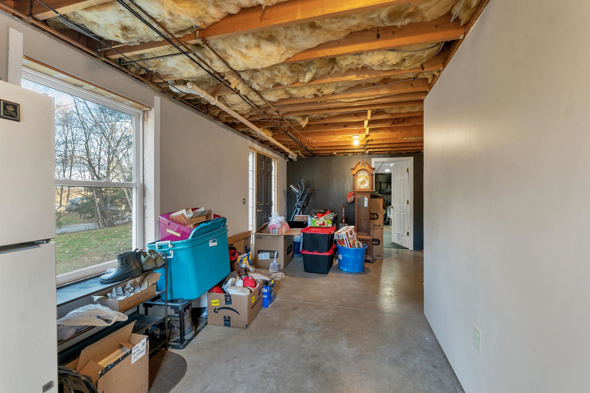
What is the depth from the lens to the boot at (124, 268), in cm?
166.4
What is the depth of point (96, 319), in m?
1.310
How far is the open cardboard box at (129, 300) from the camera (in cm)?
178.1
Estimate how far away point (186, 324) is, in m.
1.907
